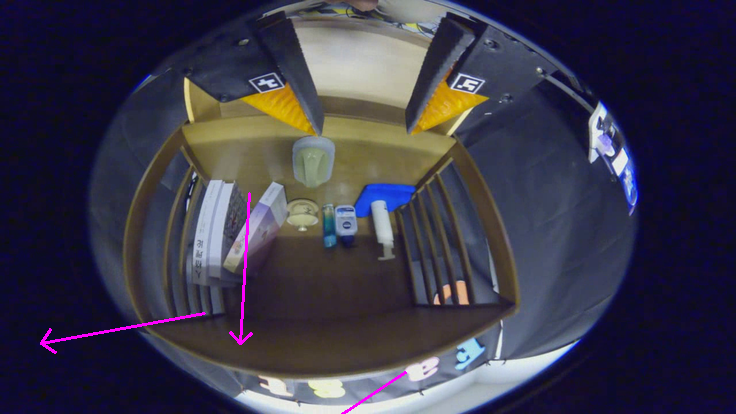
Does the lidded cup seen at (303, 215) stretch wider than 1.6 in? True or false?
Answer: True.
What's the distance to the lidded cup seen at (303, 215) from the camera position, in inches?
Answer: 17.3 in or so.
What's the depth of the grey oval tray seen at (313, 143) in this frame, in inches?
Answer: 10.8 in from the camera.
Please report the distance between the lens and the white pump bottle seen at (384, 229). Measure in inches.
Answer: Maybe 19.2 in.
